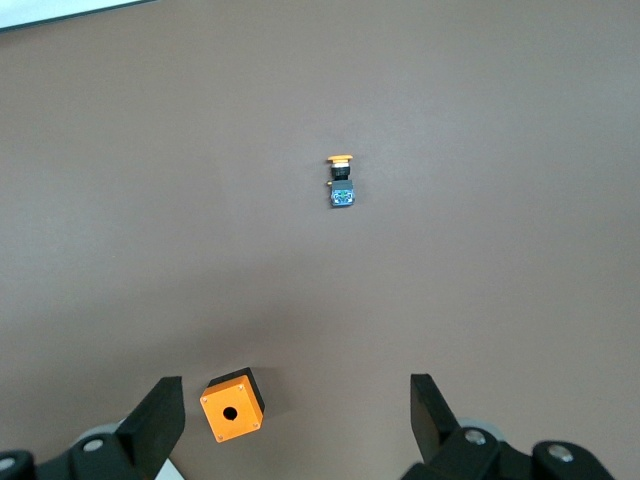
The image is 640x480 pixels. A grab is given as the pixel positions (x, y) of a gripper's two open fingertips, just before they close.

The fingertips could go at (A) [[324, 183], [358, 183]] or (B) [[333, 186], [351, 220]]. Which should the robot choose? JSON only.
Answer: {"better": "A", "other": "finger_hits_object"}

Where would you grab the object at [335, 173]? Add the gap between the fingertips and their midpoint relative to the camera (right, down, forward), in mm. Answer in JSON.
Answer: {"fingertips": [[324, 182], [358, 180]], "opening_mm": 53, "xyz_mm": [30, -95, 615]}

